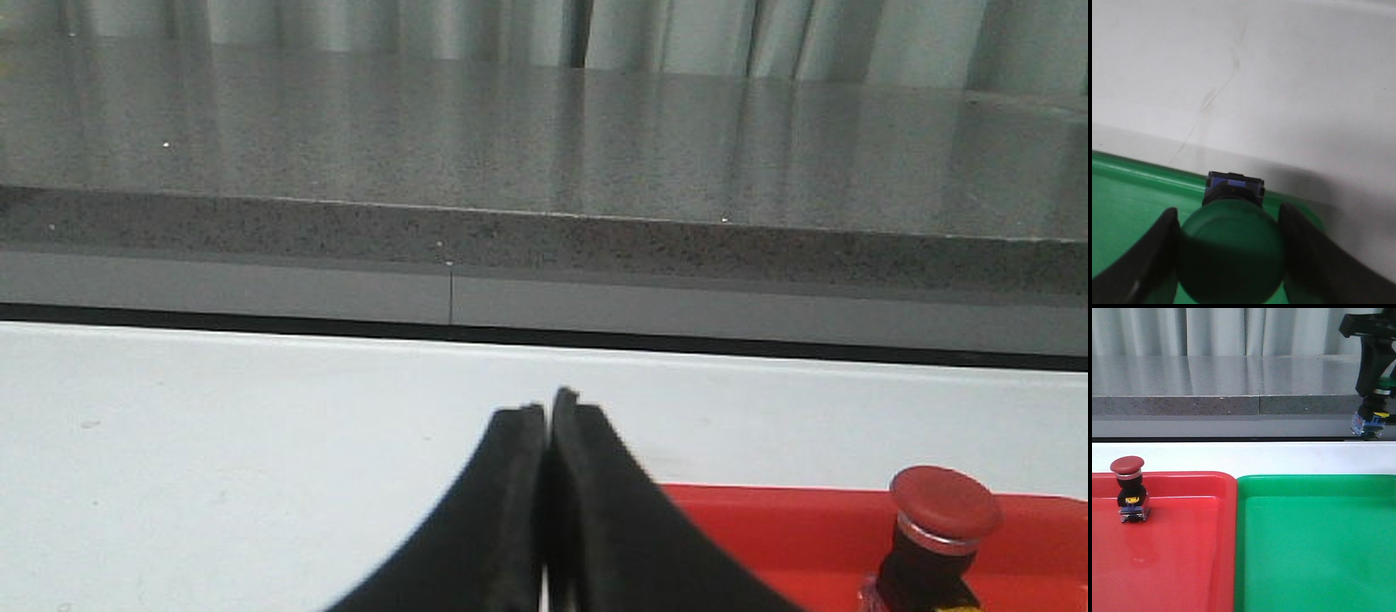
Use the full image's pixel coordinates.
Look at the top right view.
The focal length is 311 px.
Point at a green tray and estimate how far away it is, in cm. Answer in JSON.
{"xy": [1121, 171], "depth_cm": 25.2}
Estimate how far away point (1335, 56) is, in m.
0.260
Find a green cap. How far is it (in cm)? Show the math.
Location: (1231, 253)
Edge pixels: (1177, 251), (1284, 251)
Apparent size = 1284 − 1177 = 107 px
True size ≈ 3.2 cm
Distance from the camera = focal length × true size / apparent size = 311 × 3.2 / 107 = 9.3 cm
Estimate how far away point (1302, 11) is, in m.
0.264
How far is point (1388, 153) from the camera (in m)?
0.254
